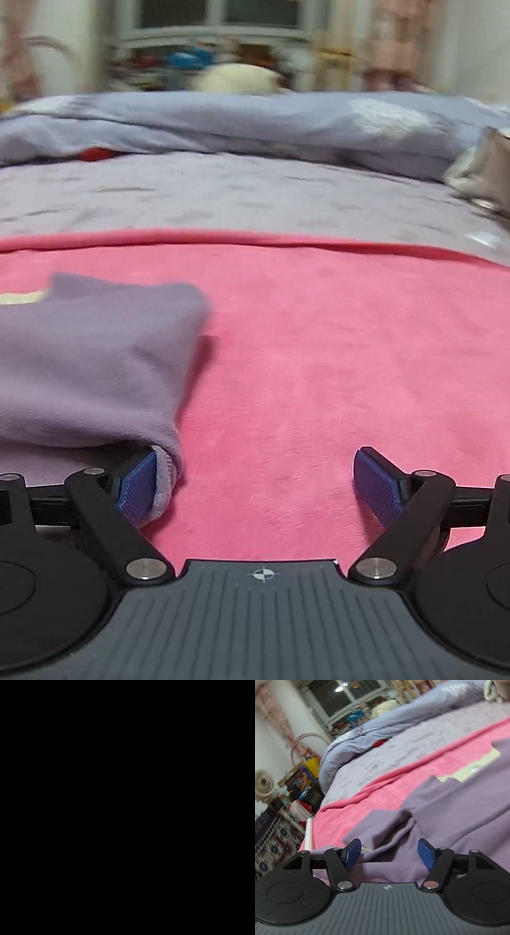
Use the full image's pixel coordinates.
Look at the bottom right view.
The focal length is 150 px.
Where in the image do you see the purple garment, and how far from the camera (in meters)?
[476, 805], 0.145 meters

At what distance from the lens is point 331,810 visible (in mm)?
385

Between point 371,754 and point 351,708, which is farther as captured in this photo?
point 351,708

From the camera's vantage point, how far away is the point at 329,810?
0.391 metres

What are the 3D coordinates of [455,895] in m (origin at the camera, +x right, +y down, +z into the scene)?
(0.031, 0.038, 0.048)

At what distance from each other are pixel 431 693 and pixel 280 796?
1.731 metres

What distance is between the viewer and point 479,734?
0.309 m

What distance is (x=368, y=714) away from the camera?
2410 millimetres

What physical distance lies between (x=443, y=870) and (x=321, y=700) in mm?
3373

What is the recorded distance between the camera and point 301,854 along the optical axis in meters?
0.088

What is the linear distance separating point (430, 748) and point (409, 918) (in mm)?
454

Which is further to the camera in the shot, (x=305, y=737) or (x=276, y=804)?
(x=305, y=737)

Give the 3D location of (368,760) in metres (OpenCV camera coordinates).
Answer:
(-0.065, -0.215, 0.655)

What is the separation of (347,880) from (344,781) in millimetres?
569

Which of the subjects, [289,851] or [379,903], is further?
[289,851]

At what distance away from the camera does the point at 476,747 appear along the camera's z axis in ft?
0.888

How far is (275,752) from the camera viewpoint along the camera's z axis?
1759 millimetres

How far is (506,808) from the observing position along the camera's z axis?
0.347 ft
